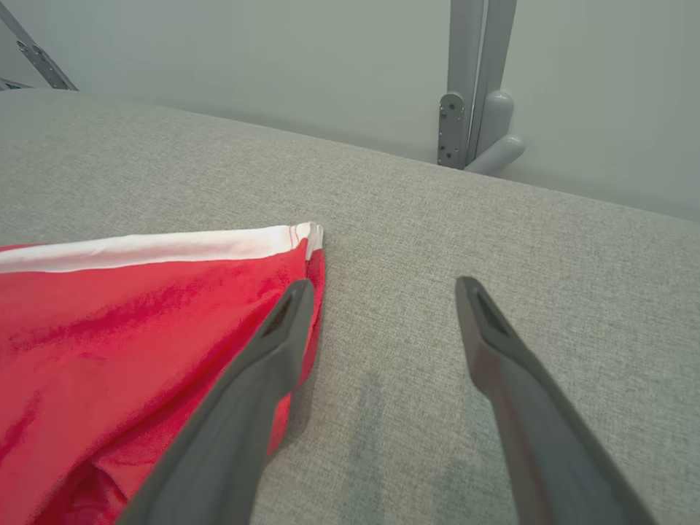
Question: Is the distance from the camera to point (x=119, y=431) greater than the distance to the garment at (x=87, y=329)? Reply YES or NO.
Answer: NO

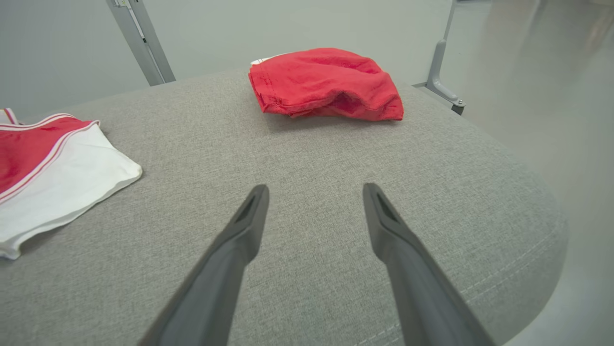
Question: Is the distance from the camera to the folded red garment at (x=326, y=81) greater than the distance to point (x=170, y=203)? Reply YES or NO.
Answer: YES

